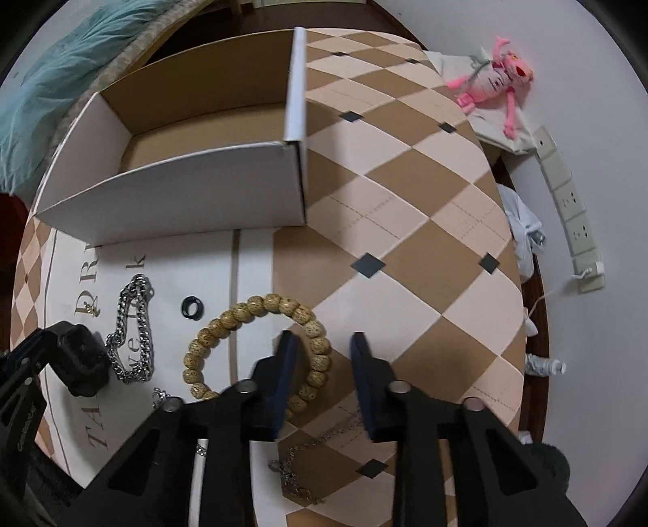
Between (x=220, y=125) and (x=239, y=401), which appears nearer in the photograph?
(x=239, y=401)

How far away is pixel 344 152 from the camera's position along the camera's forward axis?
0.154 metres

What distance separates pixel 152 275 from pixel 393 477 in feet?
0.641

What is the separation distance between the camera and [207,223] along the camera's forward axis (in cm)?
12.8

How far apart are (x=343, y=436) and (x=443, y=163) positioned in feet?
0.622

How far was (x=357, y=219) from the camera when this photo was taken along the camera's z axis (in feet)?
0.469

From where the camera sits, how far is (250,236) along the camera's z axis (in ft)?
0.460

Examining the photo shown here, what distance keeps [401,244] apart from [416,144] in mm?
85

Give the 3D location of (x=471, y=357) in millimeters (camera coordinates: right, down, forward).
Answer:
(89, 49, 124)

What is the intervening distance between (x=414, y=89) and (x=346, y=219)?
6.42 inches

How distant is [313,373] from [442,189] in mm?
141

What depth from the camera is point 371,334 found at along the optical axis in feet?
0.421

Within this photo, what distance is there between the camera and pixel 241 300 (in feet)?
0.432

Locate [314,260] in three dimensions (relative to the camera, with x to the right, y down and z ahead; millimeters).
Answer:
(-5, -9, 137)

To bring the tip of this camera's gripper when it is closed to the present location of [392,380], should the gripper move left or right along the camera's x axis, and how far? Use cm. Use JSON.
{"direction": "right", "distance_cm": 2.4}

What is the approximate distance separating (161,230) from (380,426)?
154mm

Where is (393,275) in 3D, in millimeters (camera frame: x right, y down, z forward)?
(40, 0, 135)

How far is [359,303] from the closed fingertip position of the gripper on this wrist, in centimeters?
2.9

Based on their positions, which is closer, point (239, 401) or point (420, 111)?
point (239, 401)

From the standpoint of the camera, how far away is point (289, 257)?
13.7cm

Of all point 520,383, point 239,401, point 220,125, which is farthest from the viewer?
point 220,125

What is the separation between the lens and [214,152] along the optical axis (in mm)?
73

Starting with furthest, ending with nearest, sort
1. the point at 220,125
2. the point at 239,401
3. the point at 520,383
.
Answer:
the point at 220,125 > the point at 520,383 > the point at 239,401

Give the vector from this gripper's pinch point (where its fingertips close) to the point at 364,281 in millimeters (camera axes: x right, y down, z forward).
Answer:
(22, -33, 5)

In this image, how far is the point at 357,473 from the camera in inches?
4.31

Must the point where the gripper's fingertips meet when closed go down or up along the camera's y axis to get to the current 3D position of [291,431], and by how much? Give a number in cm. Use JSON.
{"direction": "down", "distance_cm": 4.8}

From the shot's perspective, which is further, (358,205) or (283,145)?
(358,205)
